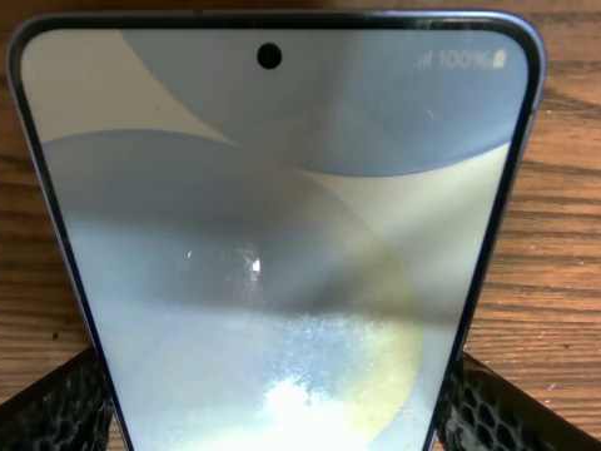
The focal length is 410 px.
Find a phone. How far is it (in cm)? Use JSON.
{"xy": [277, 188], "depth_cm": 6.7}
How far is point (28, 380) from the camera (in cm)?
9.7
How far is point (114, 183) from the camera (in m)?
0.07
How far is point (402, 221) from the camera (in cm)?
7.1
